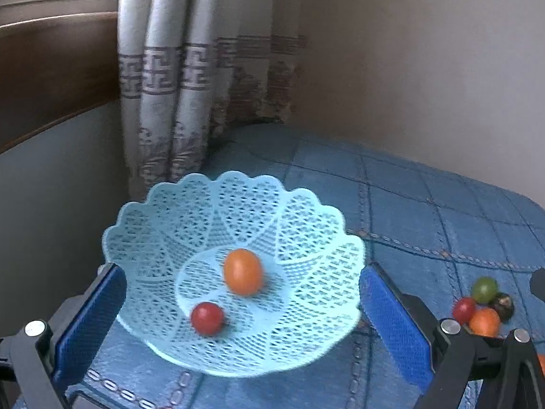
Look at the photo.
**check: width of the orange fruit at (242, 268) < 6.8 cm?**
Yes

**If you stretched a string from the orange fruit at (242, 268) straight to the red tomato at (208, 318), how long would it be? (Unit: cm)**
5.0 cm

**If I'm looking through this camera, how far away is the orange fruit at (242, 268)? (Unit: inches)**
9.2 in

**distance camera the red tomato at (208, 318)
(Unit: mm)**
204 mm

